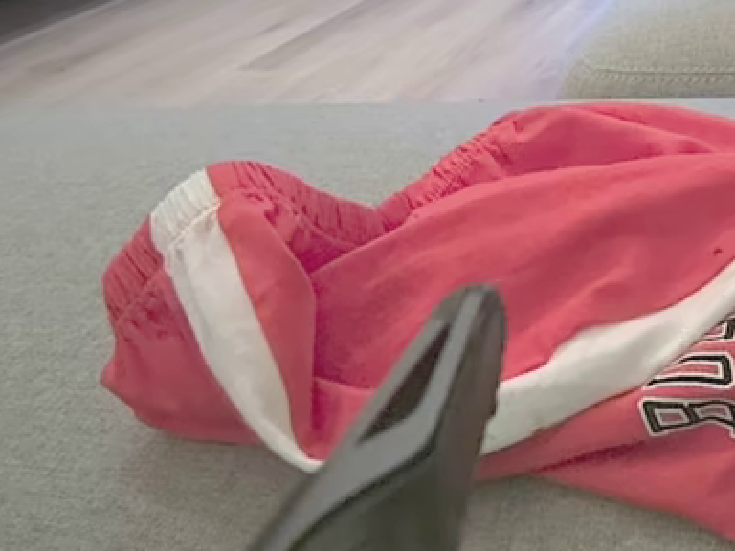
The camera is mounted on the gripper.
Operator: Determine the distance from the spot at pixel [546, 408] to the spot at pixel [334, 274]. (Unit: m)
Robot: The distance is about 0.076 m.
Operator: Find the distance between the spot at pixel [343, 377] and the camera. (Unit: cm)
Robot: 26.3 cm or so.
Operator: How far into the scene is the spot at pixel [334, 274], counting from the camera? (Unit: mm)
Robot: Depth: 273 mm.
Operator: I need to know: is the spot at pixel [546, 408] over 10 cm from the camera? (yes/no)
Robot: yes
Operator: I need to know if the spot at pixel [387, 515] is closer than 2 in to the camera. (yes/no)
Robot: no
